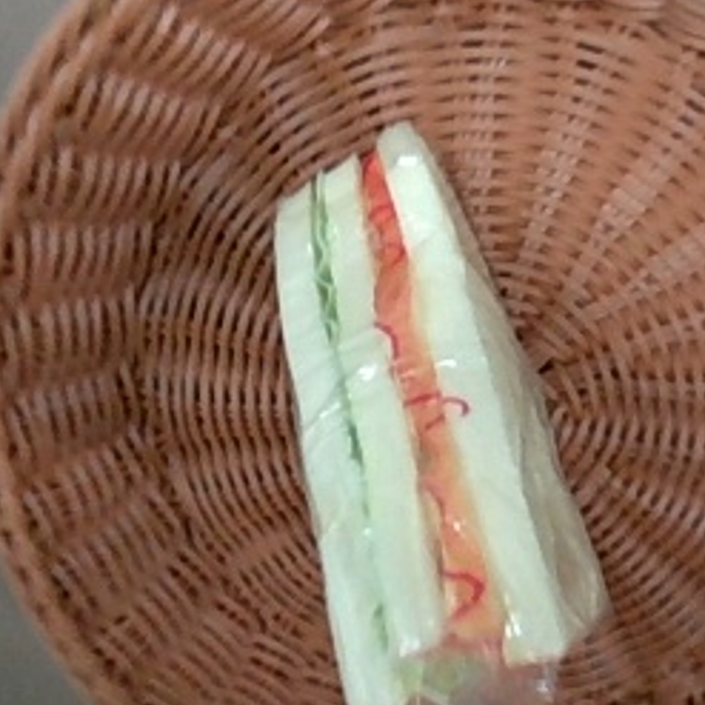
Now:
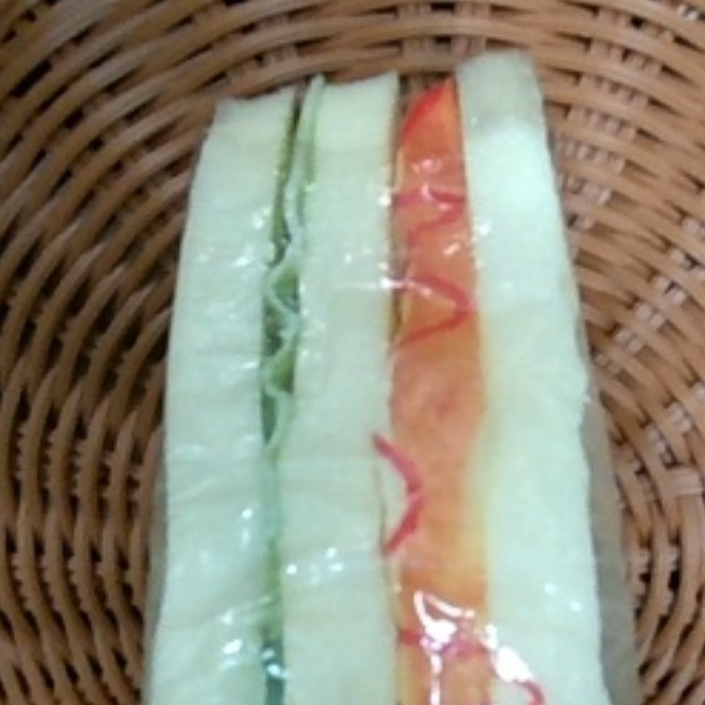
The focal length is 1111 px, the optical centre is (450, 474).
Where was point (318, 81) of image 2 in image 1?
[321, 171]
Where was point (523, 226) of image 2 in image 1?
[419, 203]
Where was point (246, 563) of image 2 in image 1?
[329, 392]
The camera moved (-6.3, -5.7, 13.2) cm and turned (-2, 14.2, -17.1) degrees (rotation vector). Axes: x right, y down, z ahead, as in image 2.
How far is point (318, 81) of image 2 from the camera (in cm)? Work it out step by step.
Same point in image 1: (321, 171)
Lens distortion: small
Corrected for the turn = (321, 171) rotated by (2, -14.2, 17.1) degrees = (139, 44)
Parallax in x = 139 − 318 = -179 px
Pixels from centre = 139 − 450 = -311 px
Depth = (focal length × move right − pixels from centre × move ahead) / parallax = (1111 × (-6.3) − (-311) × 13.2) / (-179) = (-6999.3 − (-4105.2)) / (-179) = -2894.1 / (-179) = 16.2 cm
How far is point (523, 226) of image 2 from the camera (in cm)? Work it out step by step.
Same point in image 1: (419, 203)
Lens distortion: small
Corrected for the turn = (419, 203) rotated by (2, -14.2, 17.1) degrees = (230, 114)
Parallax in x = 230 − 523 = -293 px
Pixels from centre = 230 − 450 = -220 px
Depth = (focal length × move right − pixels from centre × move ahead) / parallax = (1111 × (-6.3) − (-220) × 13.2) / (-293) = (-6999.3 − (-2904)) / (-293) = -4095.3 / (-293) = 14.0 cm
